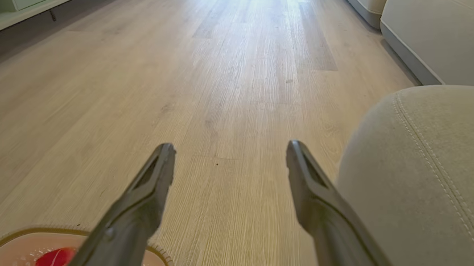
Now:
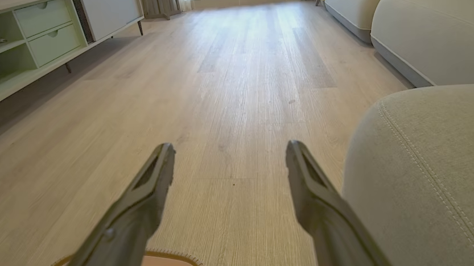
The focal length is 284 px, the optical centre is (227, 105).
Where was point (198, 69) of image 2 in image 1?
[193, 33]
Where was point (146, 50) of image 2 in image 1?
[140, 6]
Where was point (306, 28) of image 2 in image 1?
[313, 4]
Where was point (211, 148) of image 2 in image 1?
[197, 121]
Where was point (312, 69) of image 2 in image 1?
[314, 48]
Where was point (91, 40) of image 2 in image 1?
out of view
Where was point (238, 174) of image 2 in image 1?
[222, 152]
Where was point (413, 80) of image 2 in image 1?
[419, 74]
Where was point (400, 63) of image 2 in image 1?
[408, 54]
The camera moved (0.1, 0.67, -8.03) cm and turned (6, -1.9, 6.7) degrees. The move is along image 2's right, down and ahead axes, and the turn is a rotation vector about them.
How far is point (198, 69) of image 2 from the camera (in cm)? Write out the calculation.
Same point in image 1: (193, 33)
Lens distortion: small
Without the rotation = (193, 33) rotated by (-6, 1.9, -6.7) degrees = (197, 68)
Parallax in x = 197 - 198 = -1 px, too small to triangulate
Estimated depth ≈ 174.6 cm
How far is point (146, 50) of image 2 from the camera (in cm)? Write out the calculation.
Same point in image 1: (140, 6)
Lens distortion: small
Without the rotation = (140, 6) rotated by (-6, 1.9, -6.7) degrees = (144, 49)
Parallax in x = 144 - 146 = -2 px, too small to triangulate
Estimated depth ≈ 229.1 cm
